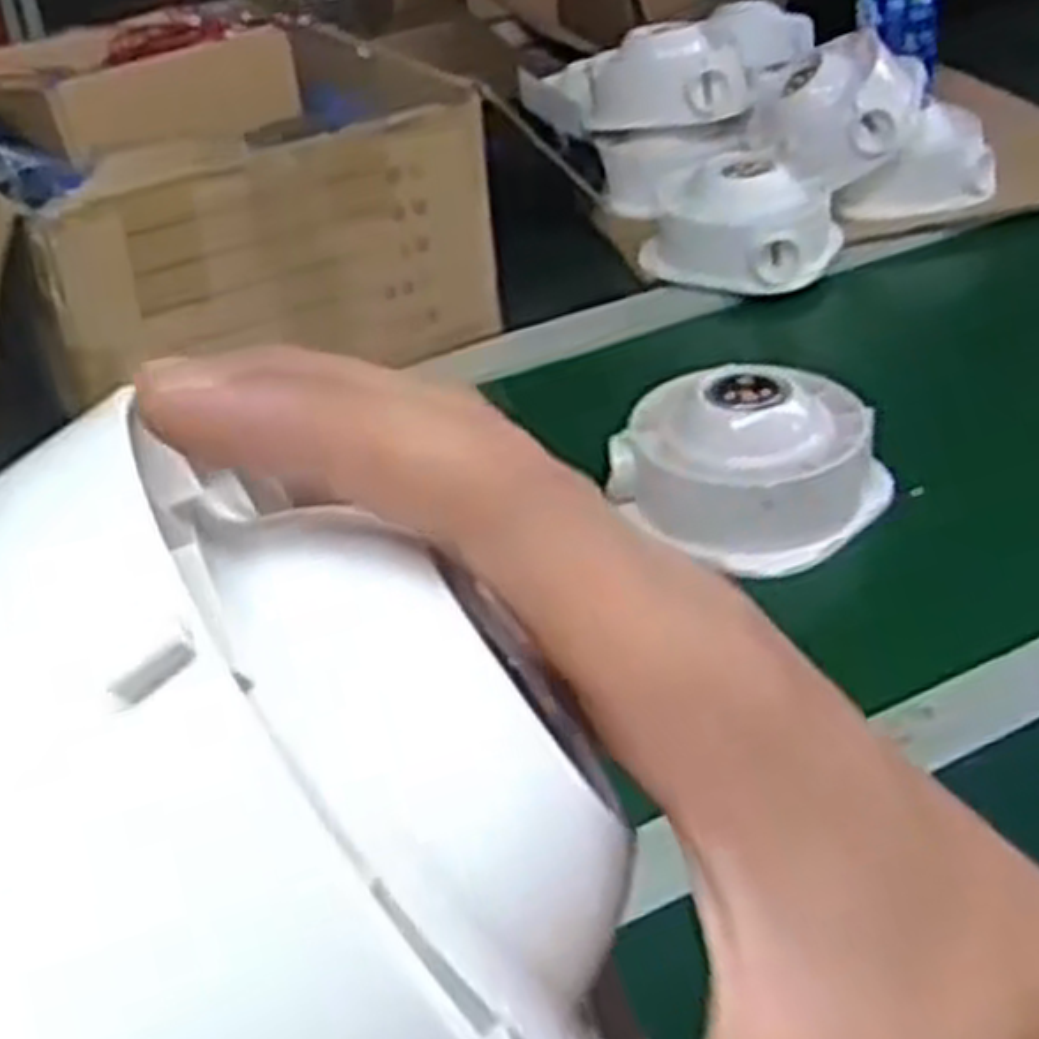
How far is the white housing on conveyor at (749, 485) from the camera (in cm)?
77.6
